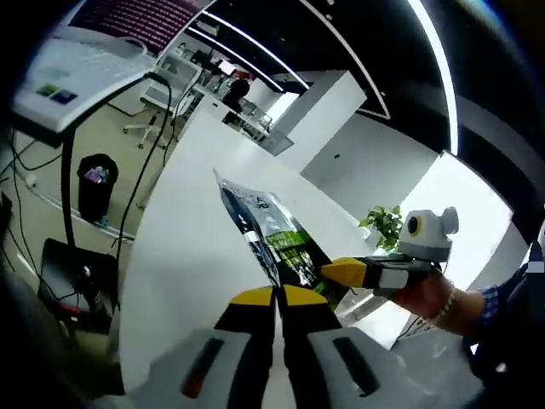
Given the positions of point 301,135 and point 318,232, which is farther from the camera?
point 301,135

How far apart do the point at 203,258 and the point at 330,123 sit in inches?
132.12

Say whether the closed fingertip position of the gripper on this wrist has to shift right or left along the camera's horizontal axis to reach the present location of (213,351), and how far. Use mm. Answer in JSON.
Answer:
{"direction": "left", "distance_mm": 19}

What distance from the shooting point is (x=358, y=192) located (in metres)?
3.050

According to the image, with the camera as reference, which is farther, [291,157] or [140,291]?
[291,157]

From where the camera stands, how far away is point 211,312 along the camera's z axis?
0.155 m

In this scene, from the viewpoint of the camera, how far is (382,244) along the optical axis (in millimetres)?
1114

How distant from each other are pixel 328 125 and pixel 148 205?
3333mm

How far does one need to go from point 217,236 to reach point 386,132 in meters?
3.960

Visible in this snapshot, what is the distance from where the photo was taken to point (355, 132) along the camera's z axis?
11.741 ft

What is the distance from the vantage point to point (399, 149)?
8.791ft

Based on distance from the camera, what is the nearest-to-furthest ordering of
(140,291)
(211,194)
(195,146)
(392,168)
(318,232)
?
(140,291), (211,194), (195,146), (318,232), (392,168)

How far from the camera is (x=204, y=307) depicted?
0.155 meters

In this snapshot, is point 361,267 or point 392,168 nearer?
point 361,267

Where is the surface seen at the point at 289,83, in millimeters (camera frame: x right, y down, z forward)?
(473, -3977, 4942)

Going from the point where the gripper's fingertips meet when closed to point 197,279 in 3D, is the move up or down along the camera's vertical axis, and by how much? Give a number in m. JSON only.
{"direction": "down", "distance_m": 0.033}

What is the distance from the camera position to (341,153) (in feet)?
11.921

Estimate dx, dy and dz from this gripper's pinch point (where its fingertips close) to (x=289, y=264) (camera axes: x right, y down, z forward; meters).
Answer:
(0.015, 0.004, 0.033)

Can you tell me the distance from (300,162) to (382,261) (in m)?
3.244

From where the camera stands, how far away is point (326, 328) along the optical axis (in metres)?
0.061

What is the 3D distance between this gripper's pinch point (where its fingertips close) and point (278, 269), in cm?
2.7

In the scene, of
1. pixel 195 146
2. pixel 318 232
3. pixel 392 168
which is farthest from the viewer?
pixel 392 168

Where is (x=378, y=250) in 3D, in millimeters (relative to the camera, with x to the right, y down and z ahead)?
(848, 380, 1271)

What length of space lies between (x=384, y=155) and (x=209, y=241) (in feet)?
11.705

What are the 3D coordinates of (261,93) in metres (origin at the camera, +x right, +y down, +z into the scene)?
(-0.471, -3.815, 5.298)

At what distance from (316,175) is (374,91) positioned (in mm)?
2231

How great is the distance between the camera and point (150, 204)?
199mm
